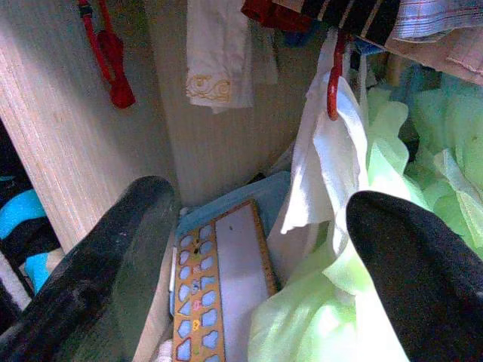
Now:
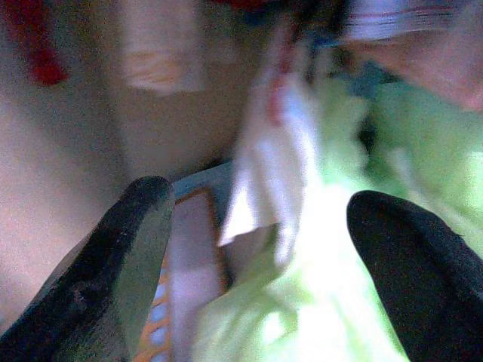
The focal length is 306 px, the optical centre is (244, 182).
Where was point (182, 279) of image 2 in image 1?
[232, 286]
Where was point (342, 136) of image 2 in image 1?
[387, 135]
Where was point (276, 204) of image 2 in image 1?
[329, 196]
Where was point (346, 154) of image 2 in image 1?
[392, 151]
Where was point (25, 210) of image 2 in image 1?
[103, 213]
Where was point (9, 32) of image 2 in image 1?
[97, 66]
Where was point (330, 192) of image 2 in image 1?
[379, 185]
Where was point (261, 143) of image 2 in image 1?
[315, 139]
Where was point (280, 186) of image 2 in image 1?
[332, 179]
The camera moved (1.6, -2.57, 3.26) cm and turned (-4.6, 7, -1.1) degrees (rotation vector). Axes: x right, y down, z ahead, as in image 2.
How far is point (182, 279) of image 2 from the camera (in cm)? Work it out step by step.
In image 1: (232, 286)
Lens distortion: small
Without the rotation = (232, 286) rotated by (4.6, -7, 1.1) degrees = (193, 260)
Parallax in y = 260 - 279 = -19 px
Pixels from centre = 260 - 182 = 78 px
Depth = (focal length · move down - pixels from centre · move ahead) / parallax = (306 · (-2.57) - 78 · 3.26) / (-19) = (-786.42 - 254.28) / (-19) = -1040.7 / (-19) = 54.8 cm
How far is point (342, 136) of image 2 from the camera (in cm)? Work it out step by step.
In image 1: (387, 135)
Lens distortion: small
Without the rotation = (387, 135) rotated by (4.6, -7, 1.1) degrees = (346, 115)
Parallax in y = 115 - 136 = -21 px
Pixels from centre = 115 - 182 = -67 px
Depth = (focal length · move down - pixels from centre · move ahead) / parallax = (306 · (-2.57) - (-67) · 3.26) / (-21) = (-786.42 - (-218.42)) / (-21) = -568 / (-21) = 27.0 cm
